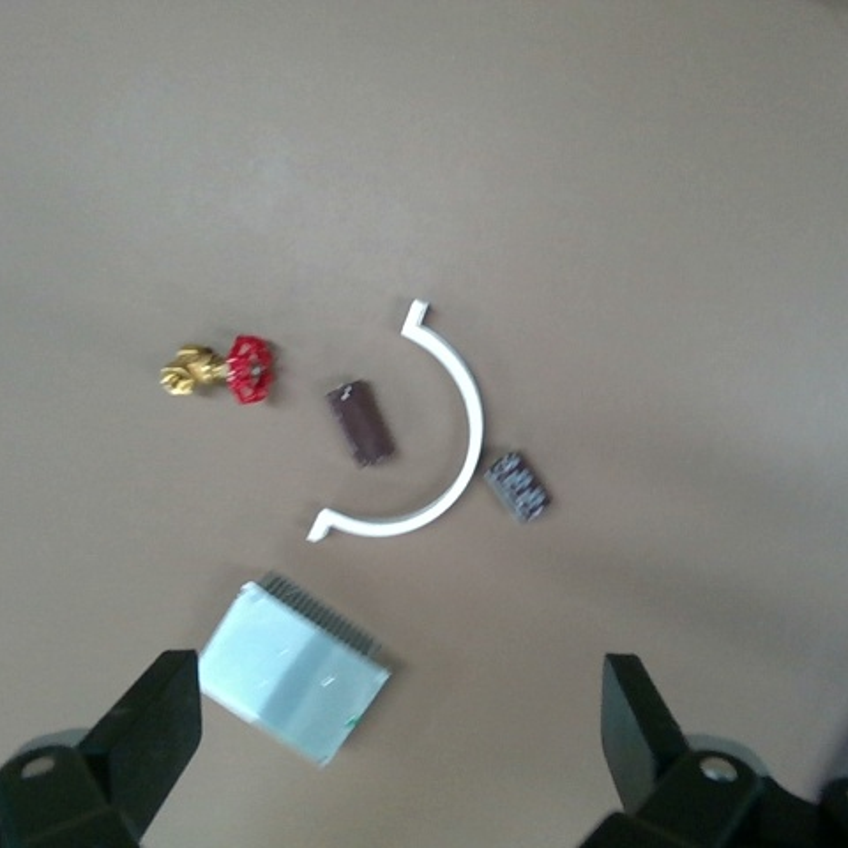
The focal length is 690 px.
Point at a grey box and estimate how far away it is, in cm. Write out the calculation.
Position in the image: (299, 666)
Edge pixels: (221, 621), (362, 715)
Size in pixels = sqrt((362 - 221)**2 + (715 - 621)**2) = 169 px
Real size ~ 13.1 cm
Distance from the camera = focal length * real size / size in pixels = 690 * 13.1 / 169 = 53.5 cm
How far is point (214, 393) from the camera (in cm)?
53.9
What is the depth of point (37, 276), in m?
0.538
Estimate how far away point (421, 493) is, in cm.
53.6
